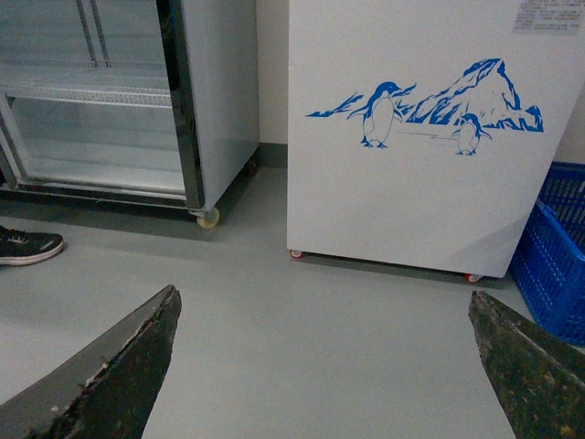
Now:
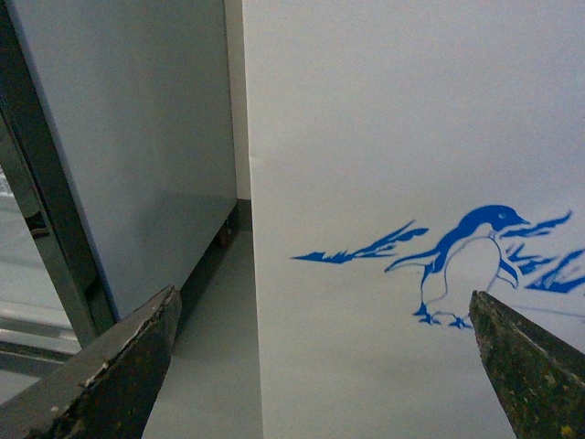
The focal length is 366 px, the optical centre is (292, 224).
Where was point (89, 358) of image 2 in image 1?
on the gripper
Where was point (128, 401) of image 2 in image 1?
on the gripper
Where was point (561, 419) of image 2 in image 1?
on the gripper
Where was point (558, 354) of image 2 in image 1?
on the gripper
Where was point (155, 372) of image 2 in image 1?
on the gripper
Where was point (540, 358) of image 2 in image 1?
on the gripper
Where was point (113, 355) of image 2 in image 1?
on the gripper
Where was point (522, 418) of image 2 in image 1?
on the gripper
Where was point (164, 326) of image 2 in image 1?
on the gripper
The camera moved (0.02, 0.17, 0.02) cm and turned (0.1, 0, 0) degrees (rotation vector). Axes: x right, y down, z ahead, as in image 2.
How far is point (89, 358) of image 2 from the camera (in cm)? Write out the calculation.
Same point in image 1: it moves with the camera, so can't triangulate
Estimated depth ≈ 6.9 cm
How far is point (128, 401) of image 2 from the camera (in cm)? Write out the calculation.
Same point in image 1: it moves with the camera, so can't triangulate
Estimated depth ≈ 7.5 cm
